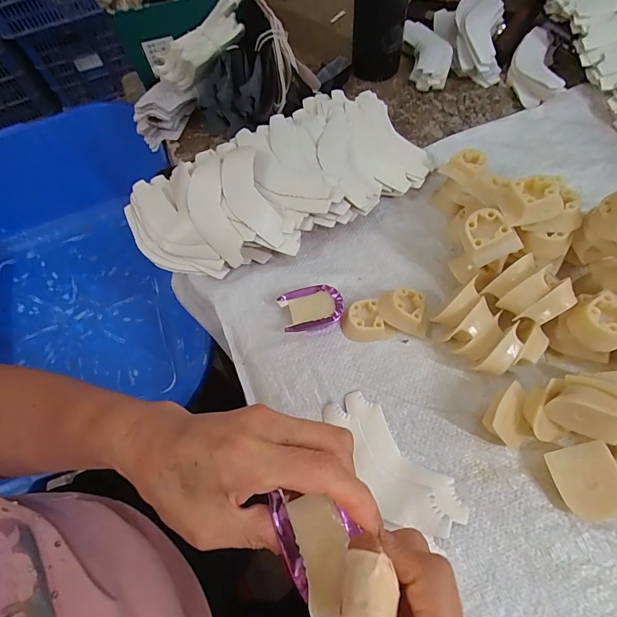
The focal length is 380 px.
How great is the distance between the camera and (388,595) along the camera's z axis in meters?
0.154

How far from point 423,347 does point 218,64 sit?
39.6cm

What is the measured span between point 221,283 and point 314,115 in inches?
8.13

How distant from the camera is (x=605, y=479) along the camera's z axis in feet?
0.841

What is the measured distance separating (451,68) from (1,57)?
5.504ft

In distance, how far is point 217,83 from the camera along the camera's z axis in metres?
0.433

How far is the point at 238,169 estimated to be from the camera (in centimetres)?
36.5

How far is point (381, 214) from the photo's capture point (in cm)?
40.3

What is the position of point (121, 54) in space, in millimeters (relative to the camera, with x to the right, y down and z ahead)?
(-735, -1002, 1497)

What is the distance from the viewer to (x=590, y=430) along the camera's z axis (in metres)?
0.258

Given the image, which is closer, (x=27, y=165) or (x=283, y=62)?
(x=283, y=62)

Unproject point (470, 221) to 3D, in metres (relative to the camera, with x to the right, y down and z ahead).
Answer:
(0.133, -0.072, 0.314)

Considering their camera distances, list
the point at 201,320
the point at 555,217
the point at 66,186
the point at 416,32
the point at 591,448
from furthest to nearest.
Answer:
the point at 66,186 → the point at 416,32 → the point at 201,320 → the point at 555,217 → the point at 591,448

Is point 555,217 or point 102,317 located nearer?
point 555,217

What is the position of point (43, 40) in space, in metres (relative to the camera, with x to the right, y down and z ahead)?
(-0.951, -0.962, 1.363)

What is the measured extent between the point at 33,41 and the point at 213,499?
184.0cm

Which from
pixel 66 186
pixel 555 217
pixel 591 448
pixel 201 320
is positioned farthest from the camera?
pixel 66 186

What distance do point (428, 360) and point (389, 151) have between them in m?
0.228

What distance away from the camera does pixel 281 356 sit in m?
0.334

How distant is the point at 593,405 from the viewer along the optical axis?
9.51 inches

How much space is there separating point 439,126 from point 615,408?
0.372 meters

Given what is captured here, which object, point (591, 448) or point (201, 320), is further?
point (201, 320)

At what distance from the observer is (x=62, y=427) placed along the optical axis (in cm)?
22.3
